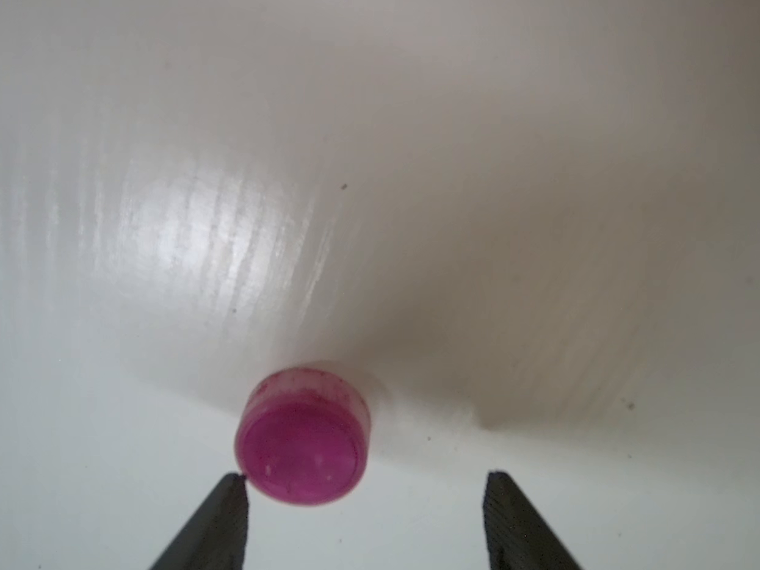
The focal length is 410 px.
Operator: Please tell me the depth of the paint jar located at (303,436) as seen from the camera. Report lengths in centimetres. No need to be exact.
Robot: Estimated at 10 cm.
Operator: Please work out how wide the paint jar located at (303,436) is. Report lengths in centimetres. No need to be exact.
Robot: roughly 3 cm
